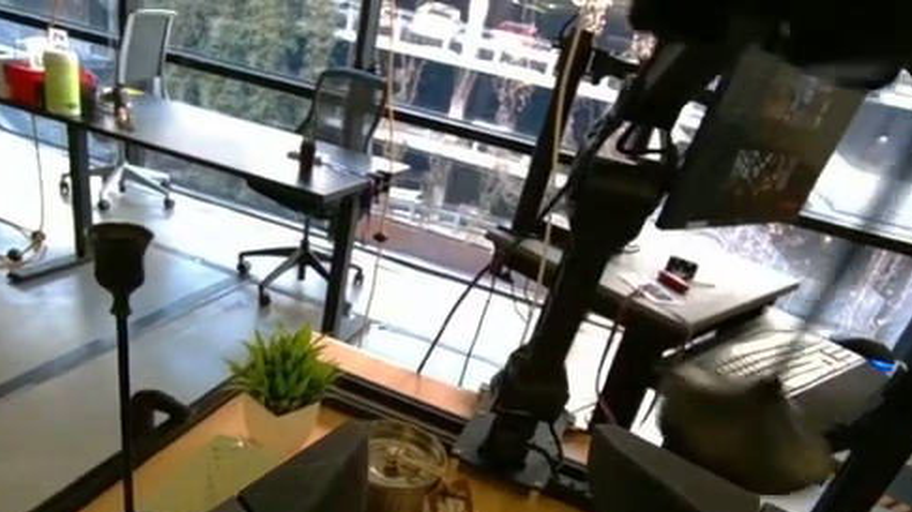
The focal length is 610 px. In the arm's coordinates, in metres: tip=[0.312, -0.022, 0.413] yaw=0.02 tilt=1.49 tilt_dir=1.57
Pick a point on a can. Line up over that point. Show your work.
Can: pixel (408, 458)
Where the gripper would land: below the picture
Offset right in the picture ≈ 0.027 m
Offset up in the picture ≈ 0.265 m
Picture right, in the arm's axes = (cos(yaw), sin(yaw)) = (cos(0.02), sin(0.02)) = (1.000, 0.020)
Picture up, in the arm's axes = (-sin(yaw), cos(yaw)) = (-0.020, 1.000)
Move = offset right * picture right + offset up * picture up = 0.027 * (1.000, 0.020) + 0.265 * (-0.020, 1.000) = (0.022, 0.266) m
Target = tip + move = (0.312, -0.022) + (0.022, 0.266) = (0.334, 0.244) m
Length of the move = sqrt(0.022^2 + 0.266^2) = 0.267 m
Lined up before moving (within 0.02 m)? 0.267 >= 0.02, so no
